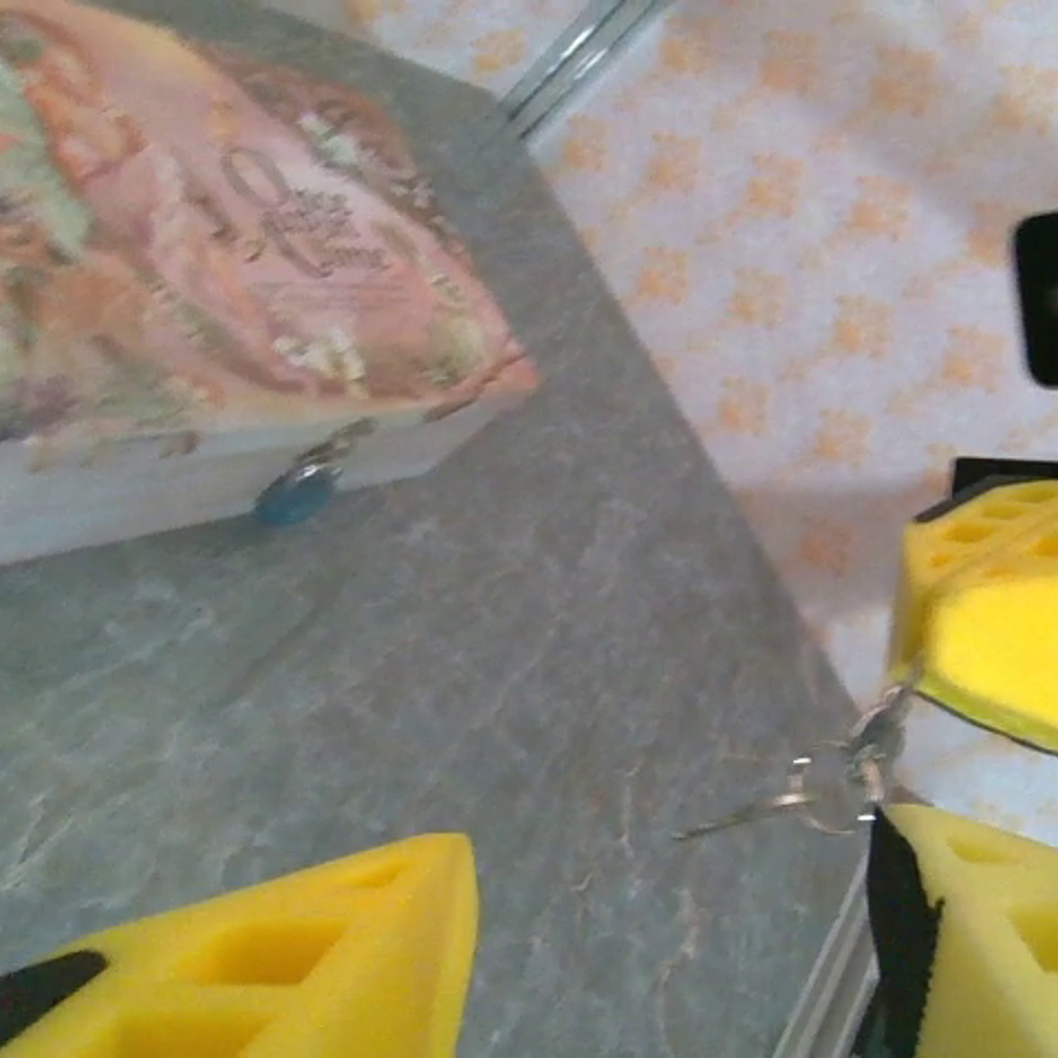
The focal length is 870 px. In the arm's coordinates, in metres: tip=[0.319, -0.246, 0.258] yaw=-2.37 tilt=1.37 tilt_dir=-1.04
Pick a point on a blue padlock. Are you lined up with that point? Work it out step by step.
Blue padlock: pixel (296, 490)
Going straight down, the gripper lands: left of the image
Error right in the image ≈ 0.001 m
Error up in the image ≈ 0.209 m
Image right, in the arm's axes = (cos(yaw), sin(yaw)) = (cos(-2.37), sin(-2.37)) = (-0.717, -0.697)
Image up, in the arm's axes = (-sin(yaw), cos(yaw)) = (0.697, -0.717)
Move = error right × image right + error up × image up = 0.001 × (-0.717, -0.697) + 0.209 × (0.697, -0.717) = (0.145, -0.151) m
Goal = tip + move = (0.319, -0.246) + (0.145, -0.151) = (0.464, -0.397) m
Length of the move = √(0.145² + (-0.151)²) = 0.209 m
Lined up (within 0.02 m)? 0.209 ≥ 0.02, so no
